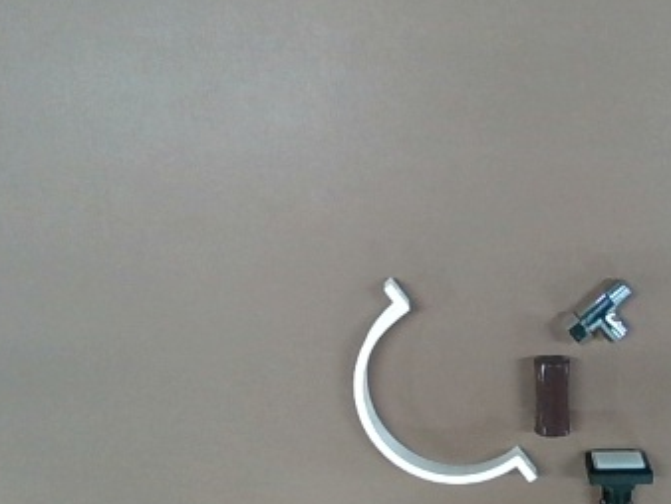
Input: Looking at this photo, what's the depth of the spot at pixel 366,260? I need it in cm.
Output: Approximately 62.6 cm
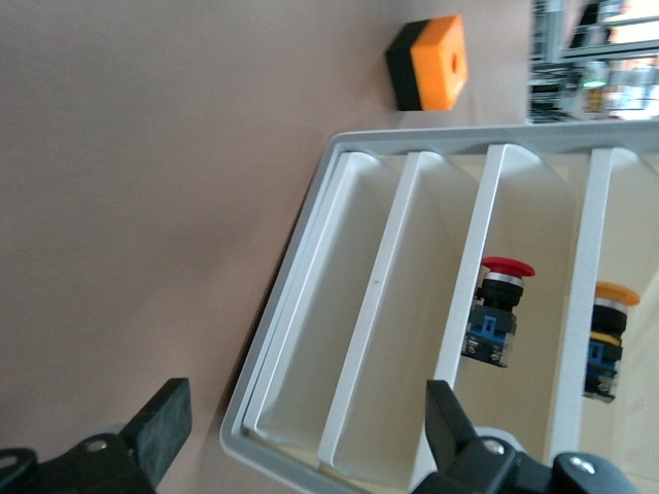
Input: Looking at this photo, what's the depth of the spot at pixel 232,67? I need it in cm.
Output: Approximately 27.0 cm
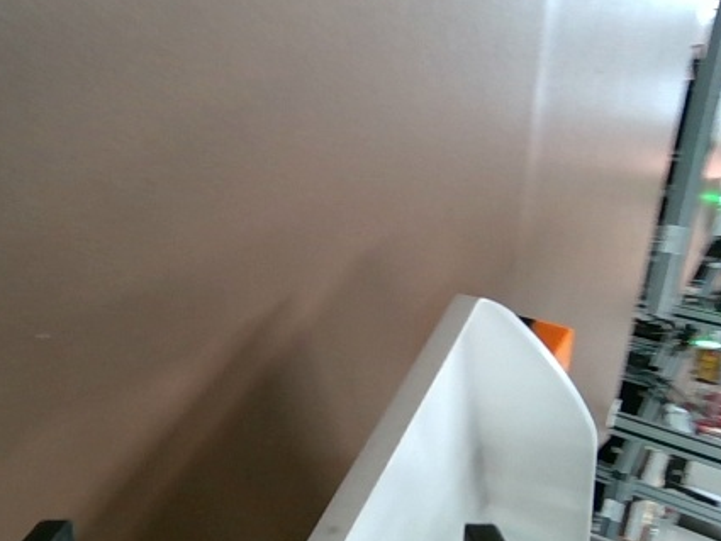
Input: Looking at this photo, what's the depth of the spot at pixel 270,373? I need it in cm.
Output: Approximately 31.1 cm
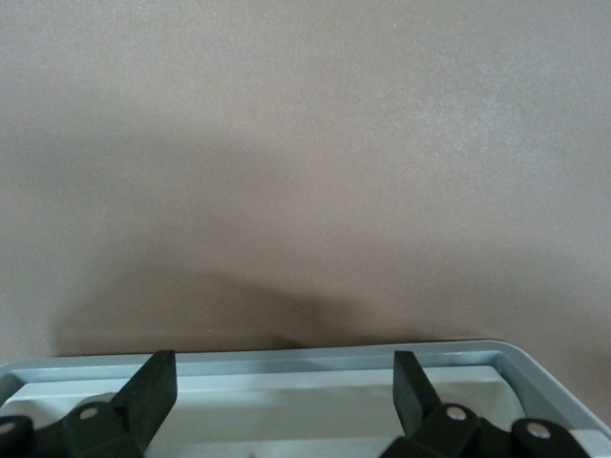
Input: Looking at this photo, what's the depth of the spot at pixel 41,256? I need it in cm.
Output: Approximately 19.5 cm
